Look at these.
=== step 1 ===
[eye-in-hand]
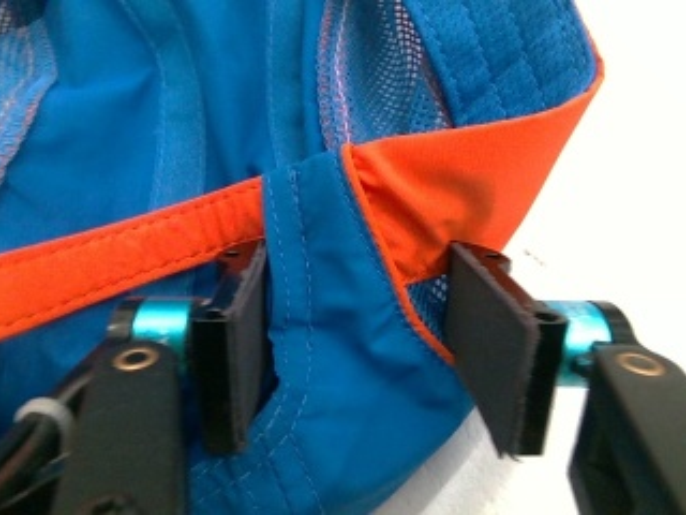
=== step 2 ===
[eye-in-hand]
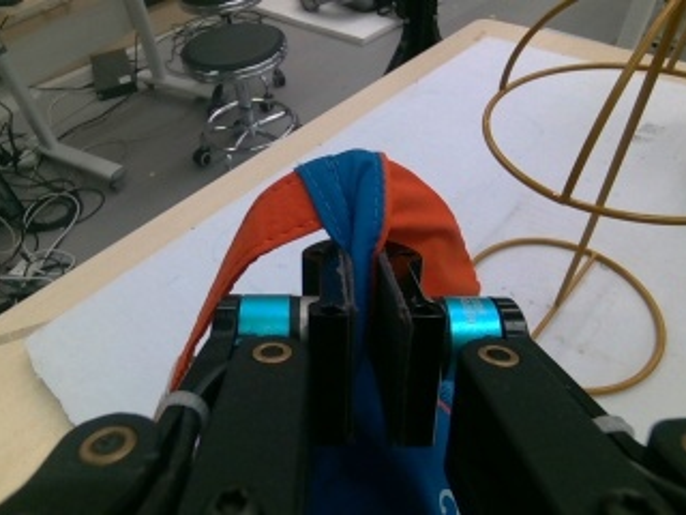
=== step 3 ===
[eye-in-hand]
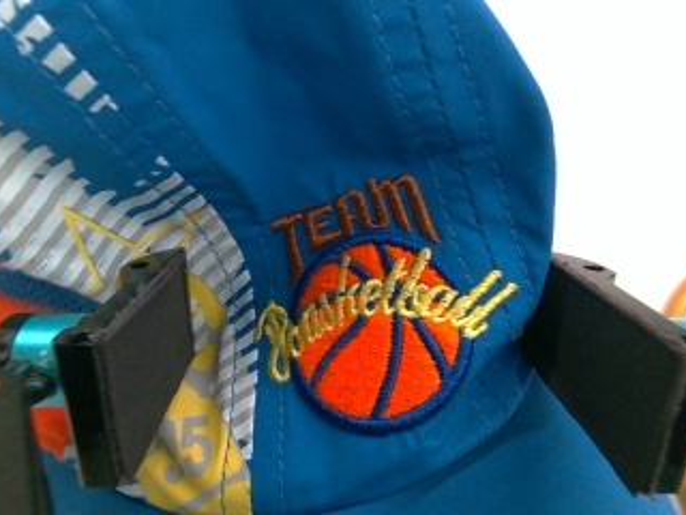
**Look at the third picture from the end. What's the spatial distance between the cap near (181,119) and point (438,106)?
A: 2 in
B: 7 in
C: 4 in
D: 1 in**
A: 2 in

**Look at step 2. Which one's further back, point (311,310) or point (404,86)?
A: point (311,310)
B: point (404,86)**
B: point (404,86)

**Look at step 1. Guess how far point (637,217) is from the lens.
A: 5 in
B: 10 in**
A: 5 in

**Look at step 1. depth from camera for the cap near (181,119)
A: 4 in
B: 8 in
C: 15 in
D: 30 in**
A: 4 in

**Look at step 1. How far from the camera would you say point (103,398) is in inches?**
2 in.

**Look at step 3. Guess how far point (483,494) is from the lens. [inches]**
4 in.

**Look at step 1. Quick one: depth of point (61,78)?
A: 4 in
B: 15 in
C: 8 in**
A: 4 in

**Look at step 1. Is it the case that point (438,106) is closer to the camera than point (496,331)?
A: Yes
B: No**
B: No

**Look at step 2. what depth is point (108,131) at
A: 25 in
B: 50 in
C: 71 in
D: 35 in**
C: 71 in

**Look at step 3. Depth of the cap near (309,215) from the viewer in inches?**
4 in.

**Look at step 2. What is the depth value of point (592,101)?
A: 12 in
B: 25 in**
B: 25 in

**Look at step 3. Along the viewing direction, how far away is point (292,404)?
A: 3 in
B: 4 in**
B: 4 in

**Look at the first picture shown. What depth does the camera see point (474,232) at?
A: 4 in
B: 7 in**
A: 4 in

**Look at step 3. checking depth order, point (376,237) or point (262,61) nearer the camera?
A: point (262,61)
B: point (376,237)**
A: point (262,61)

